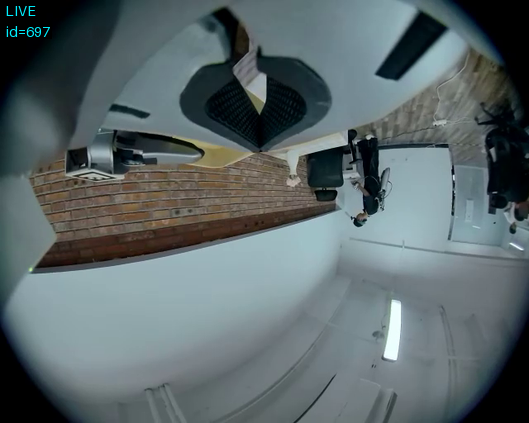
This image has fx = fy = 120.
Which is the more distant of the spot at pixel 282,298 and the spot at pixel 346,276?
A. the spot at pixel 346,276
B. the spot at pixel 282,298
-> A.
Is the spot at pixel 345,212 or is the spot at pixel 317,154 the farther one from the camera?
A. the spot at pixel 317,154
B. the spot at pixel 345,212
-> B.
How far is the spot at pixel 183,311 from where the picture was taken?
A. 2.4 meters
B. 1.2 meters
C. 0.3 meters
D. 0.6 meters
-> D.
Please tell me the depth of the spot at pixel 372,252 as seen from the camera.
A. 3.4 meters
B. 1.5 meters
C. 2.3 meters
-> C.
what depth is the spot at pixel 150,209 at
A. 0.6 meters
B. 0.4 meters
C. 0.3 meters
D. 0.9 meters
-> A.
